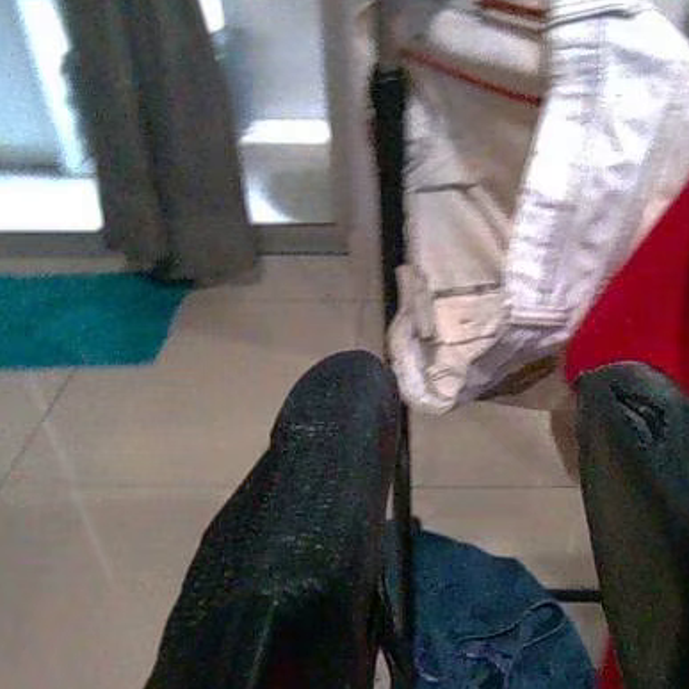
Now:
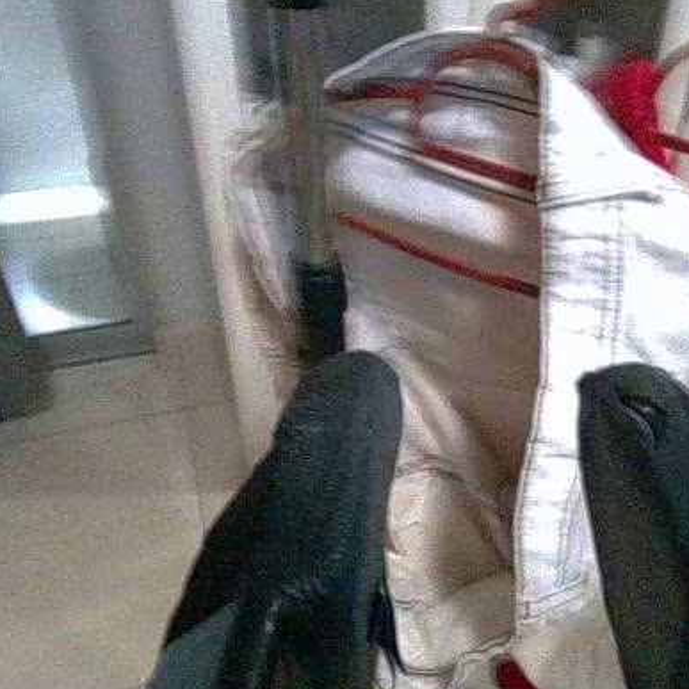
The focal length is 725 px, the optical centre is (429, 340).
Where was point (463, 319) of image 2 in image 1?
[504, 142]
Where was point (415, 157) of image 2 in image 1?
[483, 11]
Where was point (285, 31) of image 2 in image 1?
out of view
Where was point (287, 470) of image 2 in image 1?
on the gripper
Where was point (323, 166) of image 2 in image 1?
out of view
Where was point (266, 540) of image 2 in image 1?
on the gripper
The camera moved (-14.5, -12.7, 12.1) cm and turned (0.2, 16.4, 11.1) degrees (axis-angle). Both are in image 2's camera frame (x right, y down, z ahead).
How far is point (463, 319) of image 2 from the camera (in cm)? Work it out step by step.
Same point in image 1: (504, 142)
Lens distortion: small
With the camera's turn undone = (504, 142) rotated by (-0.2, -16.4, -11.1) degrees = (256, 150)
Shift in x = 256 − 463 = -207 px
Pixels from centre = 256 − 429 = -173 px
Depth = (focal length × move right − pixels from centre × move ahead) ÷ shift = (725 × (-14.5) − (-173) × 12.1) ÷ (-207) = (-10512.5 − (-2093.3)) ÷ (-207) = -8419.2 ÷ (-207) = 40.7 cm
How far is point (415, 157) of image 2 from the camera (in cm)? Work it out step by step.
Same point in image 1: (483, 11)
Lens distortion: small
With the camera's turn undone = (483, 11) rotated by (-0.2, -16.4, -11.1) degrees = (207, 19)
Shift in x = 207 − 415 = -208 px
Pixels from centre = 207 − 429 = -222 px
Depth = (focal length × move right − pixels from centre × move ahead) ÷ shift = (725 × (-14.5) − (-222) × 12.1) ÷ (-208) = (-10512.5 − (-2686.2)) ÷ (-208) = -7826.3 ÷ (-208) = 37.6 cm
